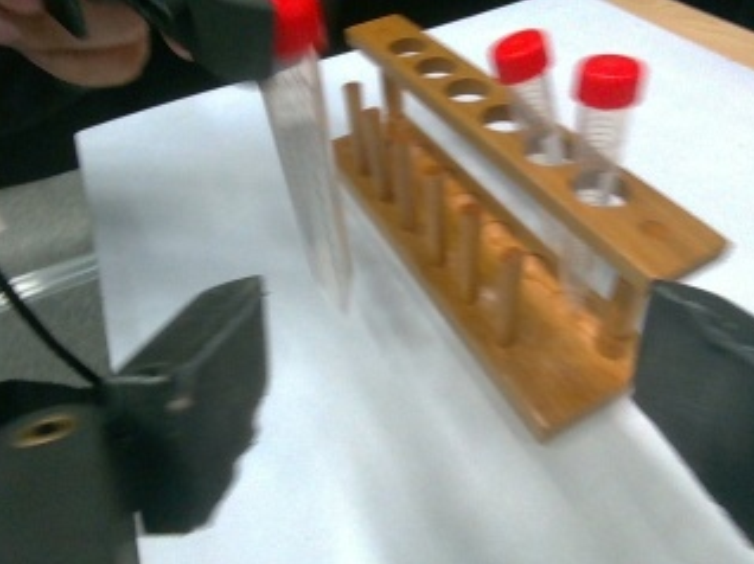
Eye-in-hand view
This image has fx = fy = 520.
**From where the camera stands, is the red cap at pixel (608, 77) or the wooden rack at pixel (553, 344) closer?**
the red cap

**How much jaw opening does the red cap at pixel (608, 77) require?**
1.9 cm

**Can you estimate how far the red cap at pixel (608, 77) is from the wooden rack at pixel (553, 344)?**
11.8 cm

